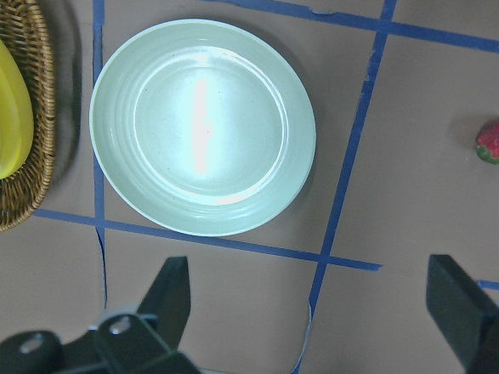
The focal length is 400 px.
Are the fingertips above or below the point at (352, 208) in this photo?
below
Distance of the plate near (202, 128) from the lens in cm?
36.6 centimeters
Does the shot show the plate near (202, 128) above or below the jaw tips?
above
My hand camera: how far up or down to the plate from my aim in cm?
up: 3.2 centimeters
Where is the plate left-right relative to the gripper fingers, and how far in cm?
left: 8.6 centimeters
